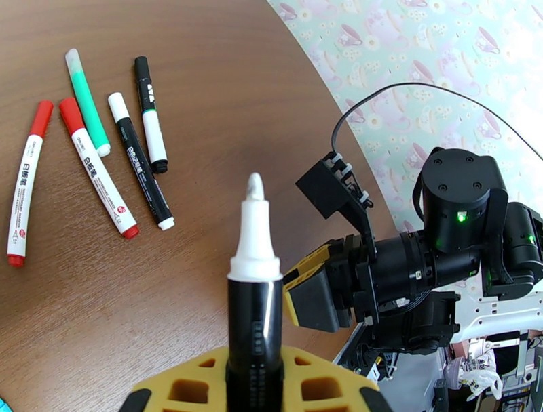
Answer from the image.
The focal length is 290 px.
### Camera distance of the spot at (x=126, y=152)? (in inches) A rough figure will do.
10

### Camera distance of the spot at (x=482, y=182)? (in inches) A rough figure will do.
6

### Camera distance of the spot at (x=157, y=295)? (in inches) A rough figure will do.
9

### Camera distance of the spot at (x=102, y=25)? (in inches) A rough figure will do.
10

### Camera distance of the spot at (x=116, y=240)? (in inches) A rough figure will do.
9

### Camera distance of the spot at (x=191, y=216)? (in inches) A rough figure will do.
11

